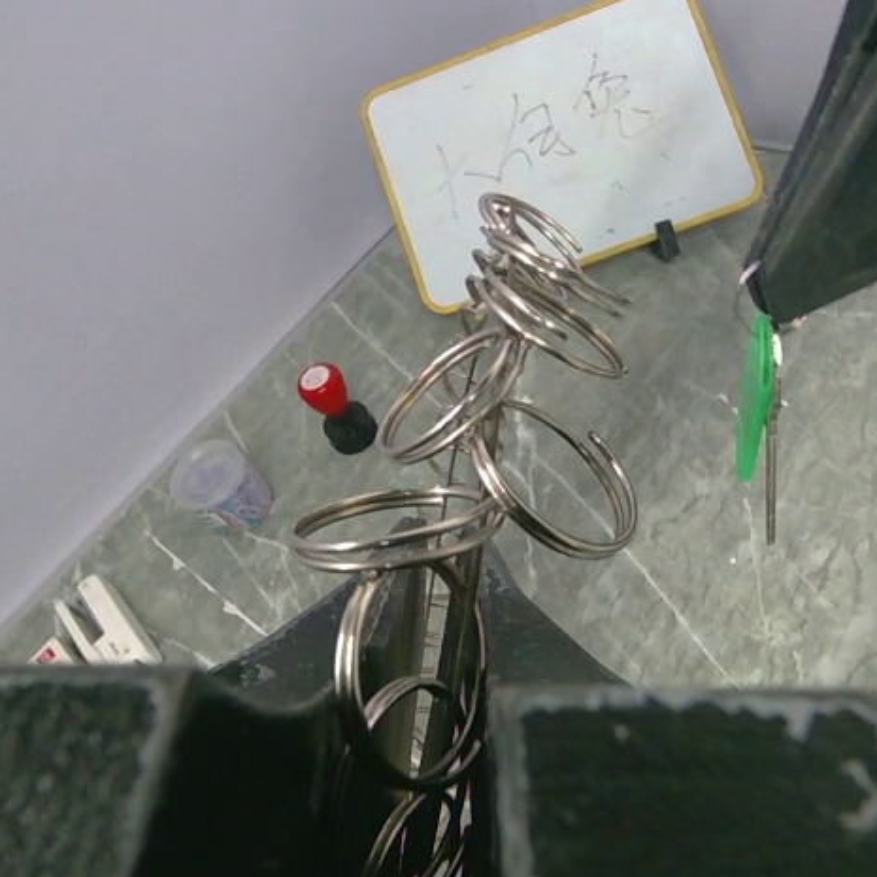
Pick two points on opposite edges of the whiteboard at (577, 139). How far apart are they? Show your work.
Actual size ≈ 29.7 cm
Endpoints: (393, 206), (724, 86)
Size in pixels = √((724 − 393)² + (206 − 86)²) = 352 px
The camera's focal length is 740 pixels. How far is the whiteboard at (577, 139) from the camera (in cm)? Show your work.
Depth = focal length × actual size ÷ size in pixels = 740 × 29.7 ÷ 352 = 62.4 cm
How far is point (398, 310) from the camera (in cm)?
69.3
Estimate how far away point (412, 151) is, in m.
0.64
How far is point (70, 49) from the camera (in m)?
0.50
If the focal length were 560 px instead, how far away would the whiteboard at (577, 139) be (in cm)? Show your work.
Depth = focal length × actual size ÷ size in pixels = 560 × 29.7 ÷ 352 = 47.2 cm
